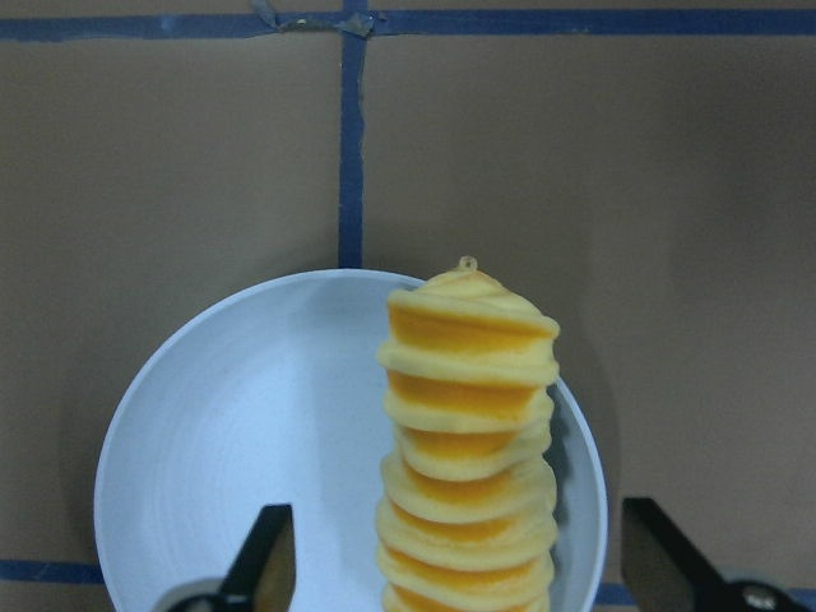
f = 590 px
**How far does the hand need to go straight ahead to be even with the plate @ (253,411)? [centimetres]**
about 9.5 centimetres

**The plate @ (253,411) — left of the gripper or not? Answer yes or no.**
yes

